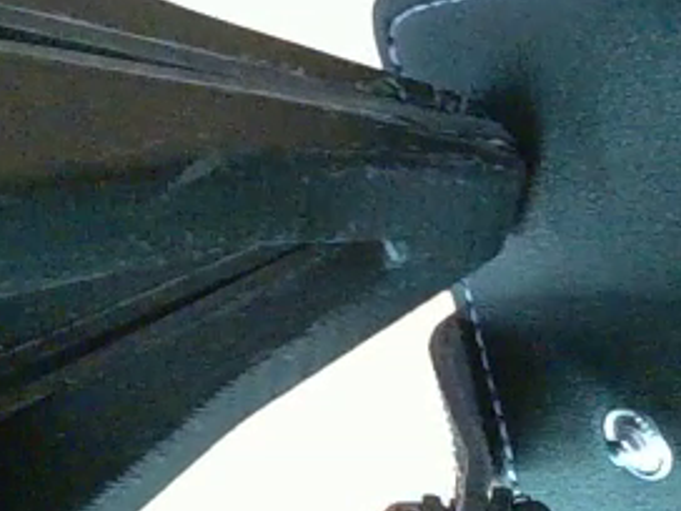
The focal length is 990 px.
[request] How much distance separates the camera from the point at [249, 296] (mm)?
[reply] roughly 99 millimeters
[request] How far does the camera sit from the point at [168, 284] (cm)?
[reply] roughly 10.2 centimeters
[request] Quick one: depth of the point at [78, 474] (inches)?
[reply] roughly 3.6 inches
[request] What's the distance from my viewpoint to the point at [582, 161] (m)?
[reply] roughly 0.093 meters
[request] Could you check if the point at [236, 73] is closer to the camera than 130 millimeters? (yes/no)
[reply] yes
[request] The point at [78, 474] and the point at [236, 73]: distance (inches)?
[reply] roughly 1.5 inches
